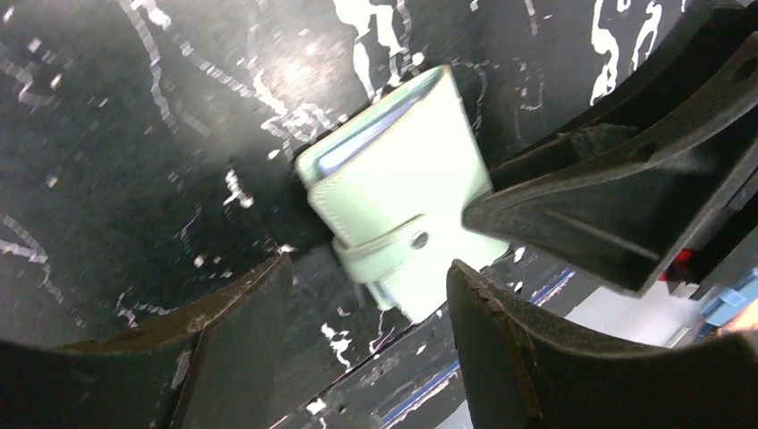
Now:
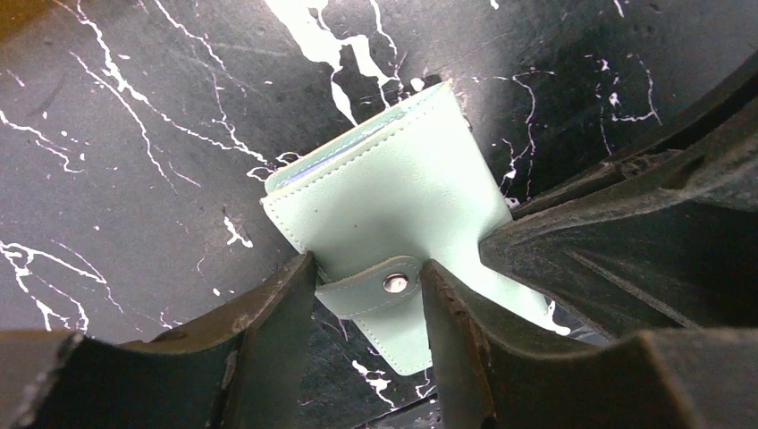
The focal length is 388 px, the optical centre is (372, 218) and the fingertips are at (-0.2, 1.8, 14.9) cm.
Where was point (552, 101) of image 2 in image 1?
[494, 88]
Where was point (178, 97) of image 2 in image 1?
[207, 27]
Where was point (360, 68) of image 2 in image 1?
[379, 37]
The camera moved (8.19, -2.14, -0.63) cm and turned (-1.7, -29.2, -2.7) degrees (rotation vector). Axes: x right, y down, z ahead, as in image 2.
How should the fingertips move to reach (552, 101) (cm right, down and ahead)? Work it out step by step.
Same point in image 1: (494, 88)
Lens distortion: small
Without the rotation = (494, 88) rotated by (1.7, 29.2, 2.7) degrees = (798, 34)
Parallax in x = 798 - 552 = 246 px
Pixels from centre = 798 - 372 = 426 px
Depth = (focal length * move right - pixels from centre * move ahead) / parallax = (388 * 8.19 - 426 * (-0.63)) / 246 = (3177.72 - (-268.38)) / 246 = 3446.1 / 246 = 14.0 cm
Right of the camera = (x - centre x) * depth / focal length = (552 - 372) * 14.0 / 388 = 6.5 cm
Down from the camera = (y - centre y) * depth / focal length = (101 - 218) * 14.0 / 388 = -4.2 cm
Offset = (right, down, depth) - fingertips = (6.5, -4.2, 14.0) - (-0.2, 1.8, 14.9) = (6.7, -6.0, -0.9) cm
Between the fingers? no
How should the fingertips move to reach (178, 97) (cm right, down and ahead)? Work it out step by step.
Same point in image 1: (207, 27)
Lens distortion: small
Without the rotation = (207, 27) rotated by (1.7, 29.2, 2.7) degrees = (422, 24)
Parallax in x = 422 - 178 = 244 px
Pixels from centre = 422 - 372 = 50 px
Depth = (focal length * move right - pixels from centre * move ahead) / parallax = (388 * 8.19 - 50 * (-0.63)) / 244 = (3177.72 - (-31.5)) / 244 = 3209.22 / 244 = 13.2 cm
Right of the camera = (x - centre x) * depth / focal length = (178 - 372) * 13.2 / 388 = -6.6 cm
Down from the camera = (y - centre y) * depth / focal length = (97 - 218) * 13.2 / 388 = -4.1 cm
Offset = (right, down, depth) - fingertips = (-6.6, -4.1, 13.2) - (-0.2, 1.8, 14.9) = (-6.4, -5.9, -1.7) cm
Between the fingers? no
